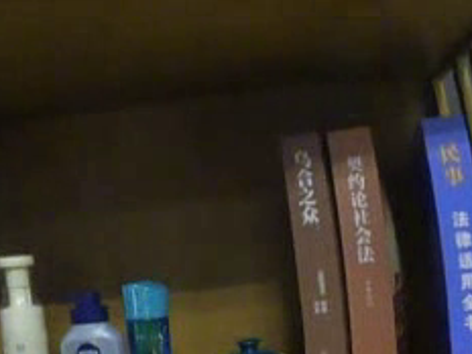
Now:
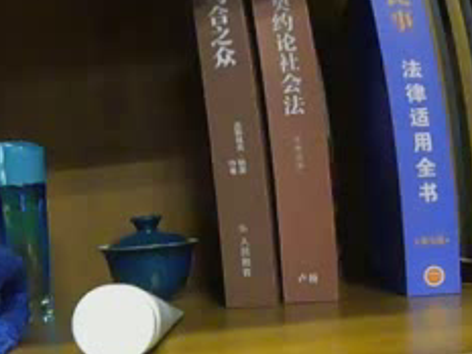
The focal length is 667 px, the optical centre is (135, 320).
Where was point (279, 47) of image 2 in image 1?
[353, 204]
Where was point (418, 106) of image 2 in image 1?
[464, 251]
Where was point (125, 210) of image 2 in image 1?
[230, 331]
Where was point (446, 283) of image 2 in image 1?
out of view
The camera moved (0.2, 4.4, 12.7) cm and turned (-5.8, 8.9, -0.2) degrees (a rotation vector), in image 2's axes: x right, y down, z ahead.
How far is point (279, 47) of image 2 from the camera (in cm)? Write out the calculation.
In image 1: (353, 204)
Lens distortion: too large to triangulate
Estimated depth: about 40.5 cm
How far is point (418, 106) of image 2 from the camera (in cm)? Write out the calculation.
In image 1: (464, 251)
Lens distortion: too large to triangulate
Estimated depth: about 38.8 cm
